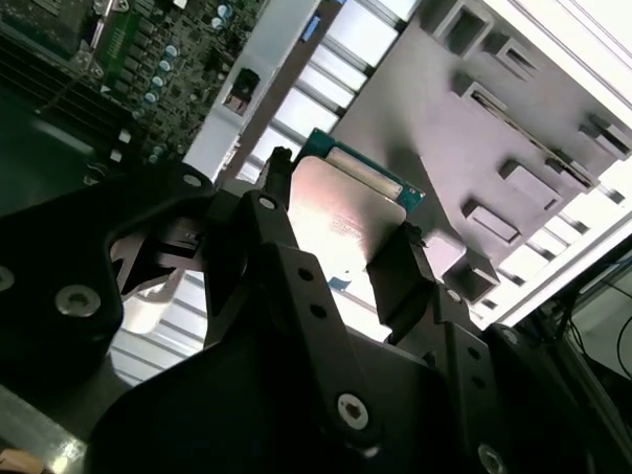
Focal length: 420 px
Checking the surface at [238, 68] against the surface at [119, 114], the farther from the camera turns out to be the surface at [119, 114].
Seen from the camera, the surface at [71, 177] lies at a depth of 0.319 meters.
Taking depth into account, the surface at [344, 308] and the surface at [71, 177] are 0.296 meters apart.
